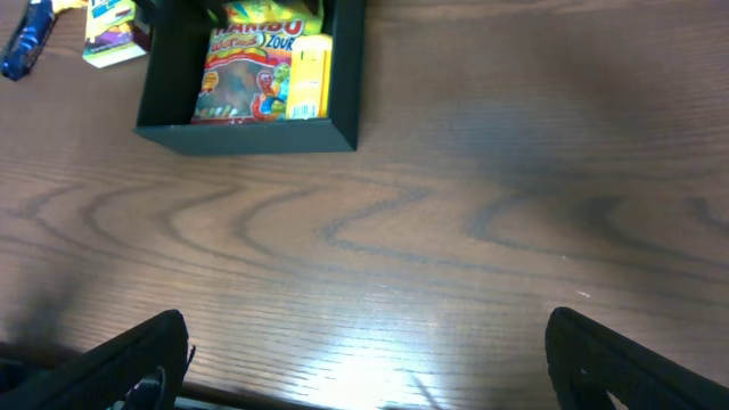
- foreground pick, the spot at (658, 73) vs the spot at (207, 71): spot at (658, 73)
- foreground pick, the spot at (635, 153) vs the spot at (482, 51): spot at (635, 153)
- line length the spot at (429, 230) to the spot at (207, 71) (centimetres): 30.2
